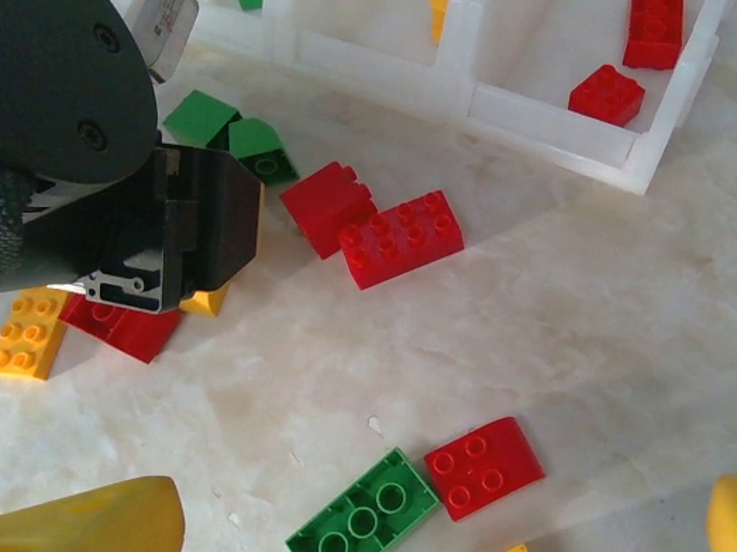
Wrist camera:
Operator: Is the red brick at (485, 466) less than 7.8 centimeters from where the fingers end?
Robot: nope
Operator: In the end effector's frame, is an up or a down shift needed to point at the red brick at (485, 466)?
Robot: down
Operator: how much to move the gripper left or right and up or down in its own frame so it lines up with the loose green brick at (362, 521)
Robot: left 3.6 centimeters, down 12.4 centimeters
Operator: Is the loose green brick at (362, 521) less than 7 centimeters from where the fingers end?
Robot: nope
